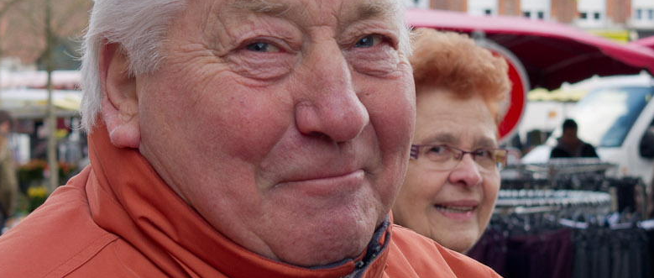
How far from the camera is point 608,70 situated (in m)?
11.0

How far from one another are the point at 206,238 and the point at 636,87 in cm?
1318

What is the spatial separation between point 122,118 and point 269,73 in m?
0.19

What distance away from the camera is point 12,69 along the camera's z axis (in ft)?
123

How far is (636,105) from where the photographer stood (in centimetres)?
1341

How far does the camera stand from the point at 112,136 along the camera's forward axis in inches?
50.0

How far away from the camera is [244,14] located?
122 centimetres

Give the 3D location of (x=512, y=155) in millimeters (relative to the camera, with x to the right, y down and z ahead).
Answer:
(1351, 122, 8049)

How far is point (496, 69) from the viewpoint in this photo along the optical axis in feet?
10.2

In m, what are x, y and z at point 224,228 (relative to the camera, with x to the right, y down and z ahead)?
(-0.11, 0.10, 1.22)

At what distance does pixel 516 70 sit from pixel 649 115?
26.6 feet

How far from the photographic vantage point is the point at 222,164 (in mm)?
1206

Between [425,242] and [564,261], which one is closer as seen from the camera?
[425,242]

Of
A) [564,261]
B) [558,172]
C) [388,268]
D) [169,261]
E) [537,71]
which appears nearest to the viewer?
[169,261]

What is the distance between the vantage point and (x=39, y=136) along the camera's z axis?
2462 cm

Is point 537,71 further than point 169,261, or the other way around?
point 537,71

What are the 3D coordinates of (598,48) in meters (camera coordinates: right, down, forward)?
(2.32, -0.78, 9.42)

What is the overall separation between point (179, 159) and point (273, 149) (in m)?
0.10

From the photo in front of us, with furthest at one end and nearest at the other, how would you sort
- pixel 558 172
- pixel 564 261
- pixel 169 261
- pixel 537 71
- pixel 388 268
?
pixel 537 71
pixel 558 172
pixel 564 261
pixel 388 268
pixel 169 261

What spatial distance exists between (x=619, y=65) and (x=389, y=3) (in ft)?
32.8

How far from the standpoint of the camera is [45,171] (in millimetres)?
16383

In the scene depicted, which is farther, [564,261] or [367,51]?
[564,261]

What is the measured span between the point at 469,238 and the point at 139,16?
1928 mm
